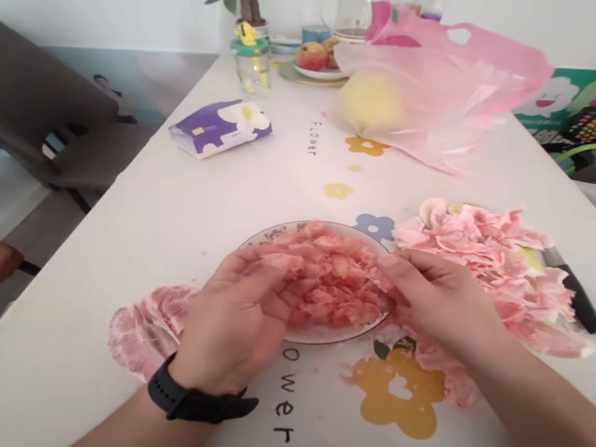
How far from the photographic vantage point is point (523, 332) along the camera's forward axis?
291mm

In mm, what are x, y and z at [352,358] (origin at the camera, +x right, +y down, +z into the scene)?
(59, 188, 297)

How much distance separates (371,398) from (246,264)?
0.694ft

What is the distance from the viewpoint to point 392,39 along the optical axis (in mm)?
577

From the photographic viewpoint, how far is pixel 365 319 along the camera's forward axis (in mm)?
301

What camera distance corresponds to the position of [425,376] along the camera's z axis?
0.921ft

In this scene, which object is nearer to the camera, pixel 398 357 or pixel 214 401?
pixel 214 401

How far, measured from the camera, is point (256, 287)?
22.1 cm

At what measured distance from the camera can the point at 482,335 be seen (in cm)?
20.1

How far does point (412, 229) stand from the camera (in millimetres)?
387

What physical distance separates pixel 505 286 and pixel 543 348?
87 millimetres

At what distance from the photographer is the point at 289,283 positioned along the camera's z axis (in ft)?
0.897

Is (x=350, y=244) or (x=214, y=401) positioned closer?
(x=214, y=401)

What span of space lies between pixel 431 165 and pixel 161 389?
54.5 cm

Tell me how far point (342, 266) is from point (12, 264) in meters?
0.908

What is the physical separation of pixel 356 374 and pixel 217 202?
14.23 inches

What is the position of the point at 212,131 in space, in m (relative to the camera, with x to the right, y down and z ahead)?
(-0.151, -0.220, 0.549)

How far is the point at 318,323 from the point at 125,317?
0.621ft

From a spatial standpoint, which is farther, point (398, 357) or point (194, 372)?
point (398, 357)

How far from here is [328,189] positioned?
0.498m

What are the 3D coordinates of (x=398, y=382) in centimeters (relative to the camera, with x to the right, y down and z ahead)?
(10.2, 21.2, 27.8)
